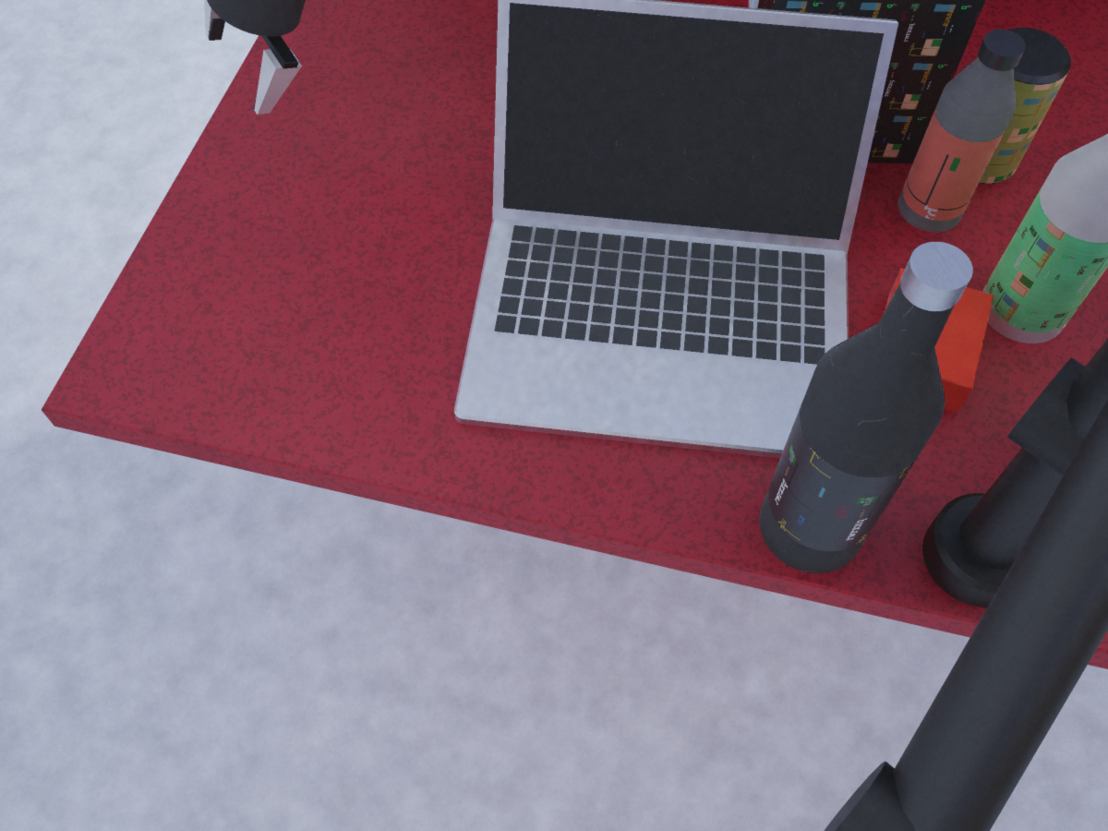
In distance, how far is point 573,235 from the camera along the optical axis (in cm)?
89.2

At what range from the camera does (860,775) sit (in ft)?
4.956

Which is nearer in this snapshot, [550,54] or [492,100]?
[550,54]

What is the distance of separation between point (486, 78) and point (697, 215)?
0.895 ft

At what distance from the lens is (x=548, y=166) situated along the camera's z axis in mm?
874

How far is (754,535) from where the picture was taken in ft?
2.509

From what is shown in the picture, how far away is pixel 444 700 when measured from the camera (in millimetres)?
1566

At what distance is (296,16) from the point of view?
809 mm

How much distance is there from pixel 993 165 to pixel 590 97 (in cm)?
36.3

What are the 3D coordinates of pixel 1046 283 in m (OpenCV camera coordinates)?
(0.371, -0.100, 0.790)

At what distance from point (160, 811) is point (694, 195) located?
3.861ft

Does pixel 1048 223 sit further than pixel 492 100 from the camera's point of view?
No

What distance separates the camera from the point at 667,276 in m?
0.869

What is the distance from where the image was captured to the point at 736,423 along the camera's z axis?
0.799 meters

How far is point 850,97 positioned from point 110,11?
6.798ft

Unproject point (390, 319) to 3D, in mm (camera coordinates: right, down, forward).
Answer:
(-135, -79, 863)

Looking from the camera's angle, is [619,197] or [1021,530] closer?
[1021,530]
